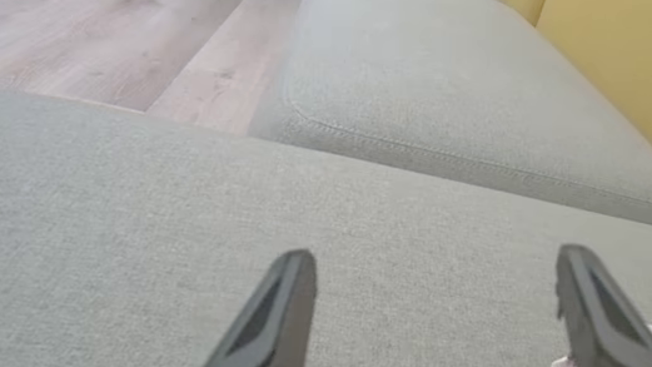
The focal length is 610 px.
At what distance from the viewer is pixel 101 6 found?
6.182 ft

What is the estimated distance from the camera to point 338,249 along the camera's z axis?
1.200 ft

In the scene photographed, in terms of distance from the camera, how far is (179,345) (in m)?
0.28

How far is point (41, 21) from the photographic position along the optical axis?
1.68 metres

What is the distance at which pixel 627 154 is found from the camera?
75.3 centimetres

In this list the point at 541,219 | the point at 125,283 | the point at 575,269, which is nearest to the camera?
the point at 575,269

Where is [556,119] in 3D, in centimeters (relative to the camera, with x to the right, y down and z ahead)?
(29.5, -8.3, 75.9)

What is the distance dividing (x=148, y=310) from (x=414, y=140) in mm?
420

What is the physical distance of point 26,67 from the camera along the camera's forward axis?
1.41 m

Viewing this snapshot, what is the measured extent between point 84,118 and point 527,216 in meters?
0.34

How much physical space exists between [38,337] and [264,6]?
2.17 m

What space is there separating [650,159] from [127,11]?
1.57 m

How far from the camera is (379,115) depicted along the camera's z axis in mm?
678

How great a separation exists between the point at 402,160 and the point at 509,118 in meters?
0.16

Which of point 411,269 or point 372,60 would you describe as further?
point 372,60

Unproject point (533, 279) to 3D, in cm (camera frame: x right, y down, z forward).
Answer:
(13.2, 6.2, 37.6)

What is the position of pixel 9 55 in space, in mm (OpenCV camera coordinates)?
(-674, -273, 1453)

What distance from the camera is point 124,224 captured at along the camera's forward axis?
1.172ft

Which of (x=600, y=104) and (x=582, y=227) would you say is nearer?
(x=582, y=227)

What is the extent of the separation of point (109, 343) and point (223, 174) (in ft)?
0.57

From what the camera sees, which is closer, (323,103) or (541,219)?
(541,219)

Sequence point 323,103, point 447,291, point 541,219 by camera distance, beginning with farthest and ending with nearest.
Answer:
point 323,103 → point 541,219 → point 447,291

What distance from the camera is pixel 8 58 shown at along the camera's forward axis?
1.44 metres
